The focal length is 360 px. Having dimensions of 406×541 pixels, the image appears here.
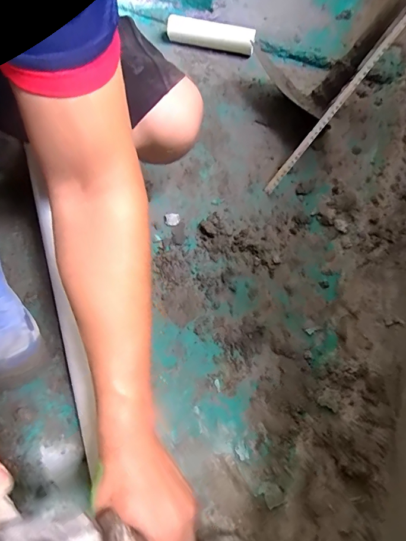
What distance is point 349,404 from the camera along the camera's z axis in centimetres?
49.5

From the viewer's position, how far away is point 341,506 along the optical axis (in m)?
0.44

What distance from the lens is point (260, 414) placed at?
1.663 feet

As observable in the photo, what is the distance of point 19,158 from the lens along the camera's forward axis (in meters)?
0.66

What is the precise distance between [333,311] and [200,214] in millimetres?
278

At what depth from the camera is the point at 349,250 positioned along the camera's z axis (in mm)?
620

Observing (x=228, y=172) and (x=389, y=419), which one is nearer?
(x=389, y=419)

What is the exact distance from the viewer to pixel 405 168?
0.71m

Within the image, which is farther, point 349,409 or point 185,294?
point 185,294

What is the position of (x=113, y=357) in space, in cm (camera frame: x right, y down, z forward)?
(-7.8, 7.6, 31.6)

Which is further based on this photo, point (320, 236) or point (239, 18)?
point (239, 18)

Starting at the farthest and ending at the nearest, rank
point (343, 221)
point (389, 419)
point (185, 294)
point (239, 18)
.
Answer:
point (239, 18) > point (343, 221) > point (185, 294) > point (389, 419)

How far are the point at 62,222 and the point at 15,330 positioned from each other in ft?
0.84

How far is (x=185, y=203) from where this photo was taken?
659 millimetres

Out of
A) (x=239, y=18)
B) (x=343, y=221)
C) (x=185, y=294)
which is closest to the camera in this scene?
(x=185, y=294)

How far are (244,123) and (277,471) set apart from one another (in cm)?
63.2

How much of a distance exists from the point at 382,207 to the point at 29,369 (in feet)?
2.04

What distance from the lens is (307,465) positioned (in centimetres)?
46.9

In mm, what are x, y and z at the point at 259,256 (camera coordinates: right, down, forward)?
(96, -24, 620)

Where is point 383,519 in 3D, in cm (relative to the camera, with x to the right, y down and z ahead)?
(21.4, 29.5, 43.1)

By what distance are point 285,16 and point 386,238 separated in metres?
0.64

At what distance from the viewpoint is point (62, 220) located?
0.31 meters

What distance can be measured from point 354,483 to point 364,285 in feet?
0.94
